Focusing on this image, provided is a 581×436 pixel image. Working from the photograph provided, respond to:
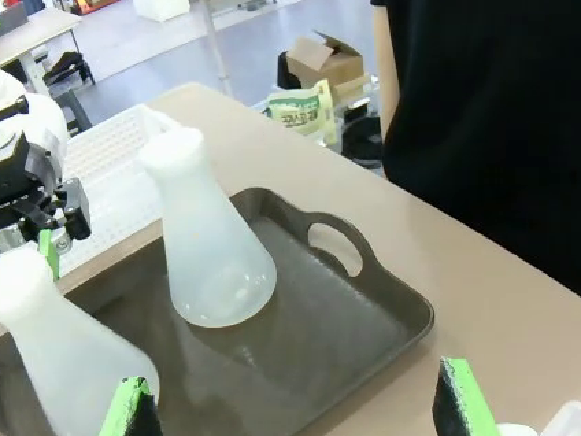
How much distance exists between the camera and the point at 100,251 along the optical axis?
58.0 cm

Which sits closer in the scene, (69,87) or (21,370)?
(21,370)

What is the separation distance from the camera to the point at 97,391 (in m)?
0.331

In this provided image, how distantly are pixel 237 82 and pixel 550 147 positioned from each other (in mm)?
2899

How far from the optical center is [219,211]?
403 mm

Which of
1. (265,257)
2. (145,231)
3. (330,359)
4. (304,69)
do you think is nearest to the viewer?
(330,359)

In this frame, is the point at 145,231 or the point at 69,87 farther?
the point at 69,87

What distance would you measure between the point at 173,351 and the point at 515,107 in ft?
1.295

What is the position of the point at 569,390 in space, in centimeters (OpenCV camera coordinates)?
(22.3, 13.2, 33.7)

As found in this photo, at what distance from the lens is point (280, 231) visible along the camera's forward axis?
546 millimetres

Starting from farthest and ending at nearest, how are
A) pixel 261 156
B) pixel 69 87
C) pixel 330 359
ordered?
pixel 69 87 > pixel 261 156 > pixel 330 359

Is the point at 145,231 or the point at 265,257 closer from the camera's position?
the point at 265,257

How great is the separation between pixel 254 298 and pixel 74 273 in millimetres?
259

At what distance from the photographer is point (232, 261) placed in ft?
1.368

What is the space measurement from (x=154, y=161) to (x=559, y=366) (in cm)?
36.2

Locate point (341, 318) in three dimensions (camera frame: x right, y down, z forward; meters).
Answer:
(0.046, 0.090, 0.438)

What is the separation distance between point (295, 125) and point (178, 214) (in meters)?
1.738

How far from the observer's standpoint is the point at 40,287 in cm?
28.7

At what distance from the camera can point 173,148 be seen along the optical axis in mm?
372

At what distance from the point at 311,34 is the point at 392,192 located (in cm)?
337.6

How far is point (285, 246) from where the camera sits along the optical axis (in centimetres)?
52.7

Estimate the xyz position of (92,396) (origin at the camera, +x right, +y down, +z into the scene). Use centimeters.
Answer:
(-14.6, 12.9, 32.9)

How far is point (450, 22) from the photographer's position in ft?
1.433
